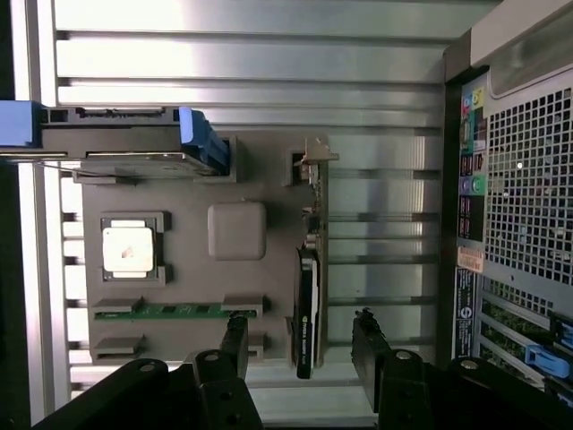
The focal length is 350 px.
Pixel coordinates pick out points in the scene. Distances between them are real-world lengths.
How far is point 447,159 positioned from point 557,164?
0.108 m

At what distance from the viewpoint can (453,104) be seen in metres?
0.305

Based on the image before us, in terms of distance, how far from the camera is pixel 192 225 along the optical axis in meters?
0.315

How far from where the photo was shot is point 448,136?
307mm

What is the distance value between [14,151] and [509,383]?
21.0 cm

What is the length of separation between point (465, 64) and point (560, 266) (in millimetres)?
166

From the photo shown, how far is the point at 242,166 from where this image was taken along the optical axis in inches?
12.01

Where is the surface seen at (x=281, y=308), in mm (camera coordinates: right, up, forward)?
(-4, -82, 325)

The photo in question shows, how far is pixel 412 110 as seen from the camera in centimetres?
32.2

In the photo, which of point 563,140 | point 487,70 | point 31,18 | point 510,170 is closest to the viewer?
point 563,140

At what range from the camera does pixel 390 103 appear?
321mm

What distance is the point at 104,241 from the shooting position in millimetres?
298

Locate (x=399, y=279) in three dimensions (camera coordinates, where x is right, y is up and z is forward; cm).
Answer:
(10.8, -5.8, 33.3)

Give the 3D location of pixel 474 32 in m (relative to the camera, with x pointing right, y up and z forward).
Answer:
(0.141, 0.139, 0.261)

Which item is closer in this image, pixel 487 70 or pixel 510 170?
pixel 510 170

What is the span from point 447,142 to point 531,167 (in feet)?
0.301

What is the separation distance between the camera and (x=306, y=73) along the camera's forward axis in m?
0.316

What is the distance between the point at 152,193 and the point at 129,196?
0.068 ft

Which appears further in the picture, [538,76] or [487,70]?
[487,70]

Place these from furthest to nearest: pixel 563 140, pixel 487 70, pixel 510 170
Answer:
pixel 487 70, pixel 510 170, pixel 563 140

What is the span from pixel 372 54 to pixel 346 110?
0.182 ft

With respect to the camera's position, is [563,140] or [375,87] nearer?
[563,140]

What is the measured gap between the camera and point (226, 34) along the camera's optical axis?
0.312 meters
